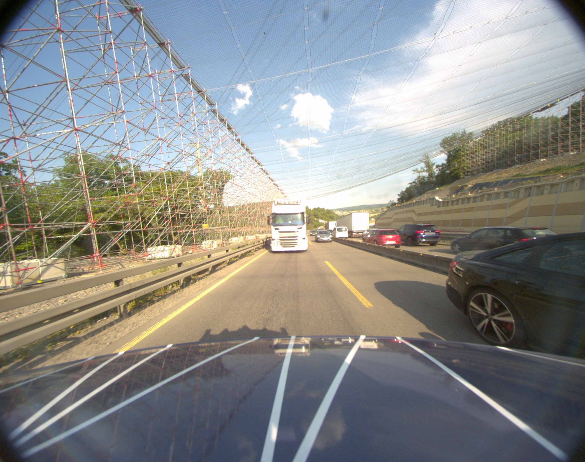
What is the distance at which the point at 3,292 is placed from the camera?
279 inches

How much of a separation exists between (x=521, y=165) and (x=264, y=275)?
102415 mm

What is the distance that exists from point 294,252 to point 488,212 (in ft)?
236

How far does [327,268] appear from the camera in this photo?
8.59 metres

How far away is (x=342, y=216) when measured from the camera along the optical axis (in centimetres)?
4023

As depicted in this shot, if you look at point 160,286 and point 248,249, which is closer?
point 160,286

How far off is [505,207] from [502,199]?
96.6 inches

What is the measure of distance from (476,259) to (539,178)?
242ft

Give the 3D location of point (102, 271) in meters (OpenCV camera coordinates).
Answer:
(-10.52, 2.11, 11.28)

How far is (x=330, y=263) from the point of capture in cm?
979

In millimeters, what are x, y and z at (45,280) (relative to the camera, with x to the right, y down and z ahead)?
(-9789, 1880, 8098)

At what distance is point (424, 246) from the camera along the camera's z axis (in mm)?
16307

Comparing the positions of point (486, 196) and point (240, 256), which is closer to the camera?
point (240, 256)

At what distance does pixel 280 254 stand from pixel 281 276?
6871 mm

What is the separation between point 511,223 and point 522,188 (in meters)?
8.84

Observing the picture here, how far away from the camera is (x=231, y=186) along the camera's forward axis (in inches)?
1251

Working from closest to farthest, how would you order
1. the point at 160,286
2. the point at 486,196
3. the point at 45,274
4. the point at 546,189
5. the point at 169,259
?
the point at 160,286, the point at 45,274, the point at 169,259, the point at 546,189, the point at 486,196

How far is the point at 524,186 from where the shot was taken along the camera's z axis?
1975 inches

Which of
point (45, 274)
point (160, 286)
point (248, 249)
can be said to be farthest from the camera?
point (248, 249)

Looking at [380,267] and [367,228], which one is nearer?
[380,267]

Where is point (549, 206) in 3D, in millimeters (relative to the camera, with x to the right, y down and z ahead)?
(55955, -5858, 44888)

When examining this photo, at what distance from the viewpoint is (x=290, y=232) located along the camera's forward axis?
1333cm

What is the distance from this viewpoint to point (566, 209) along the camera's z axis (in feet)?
138
